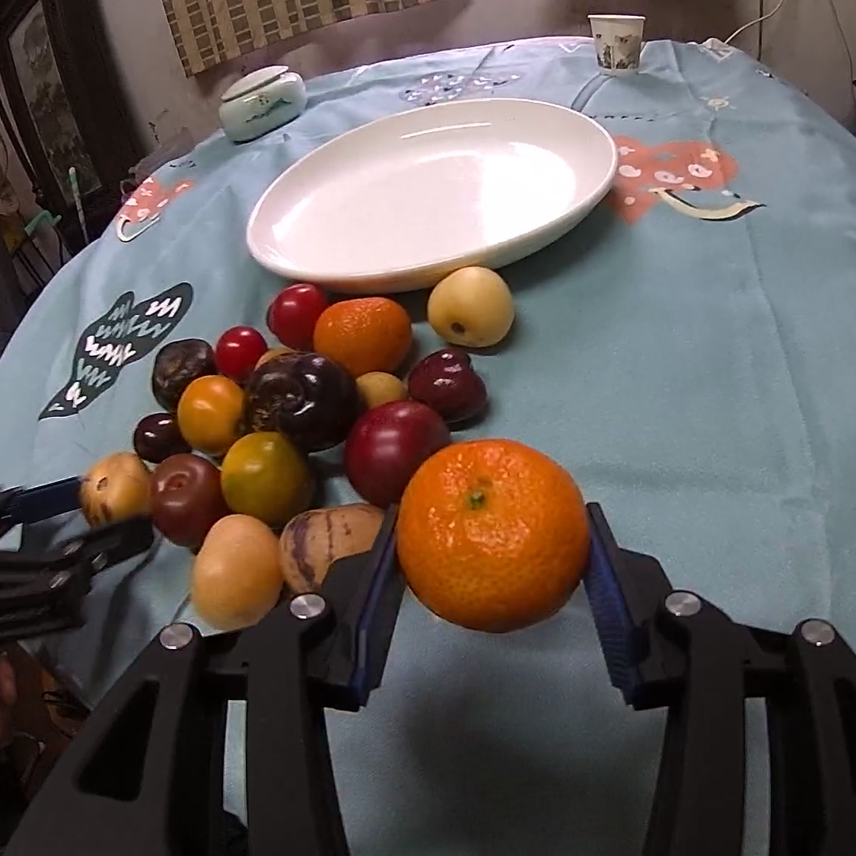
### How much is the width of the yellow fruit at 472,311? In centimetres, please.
3.9

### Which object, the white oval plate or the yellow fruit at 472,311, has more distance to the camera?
white oval plate

